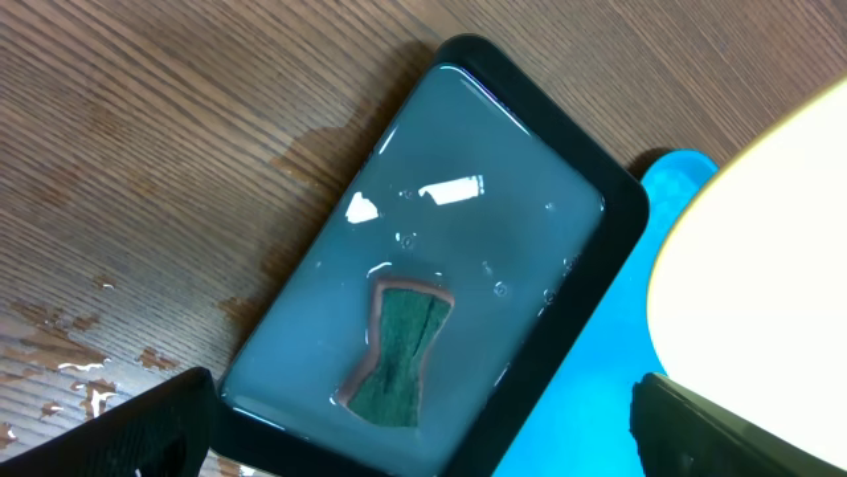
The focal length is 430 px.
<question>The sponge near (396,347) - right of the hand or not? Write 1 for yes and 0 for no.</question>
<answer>0</answer>
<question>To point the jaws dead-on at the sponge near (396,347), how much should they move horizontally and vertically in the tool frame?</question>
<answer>Move the gripper 1.8 centimetres left and 10.5 centimetres down.</answer>
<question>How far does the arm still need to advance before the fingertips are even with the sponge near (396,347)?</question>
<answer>Still 13.9 centimetres.</answer>
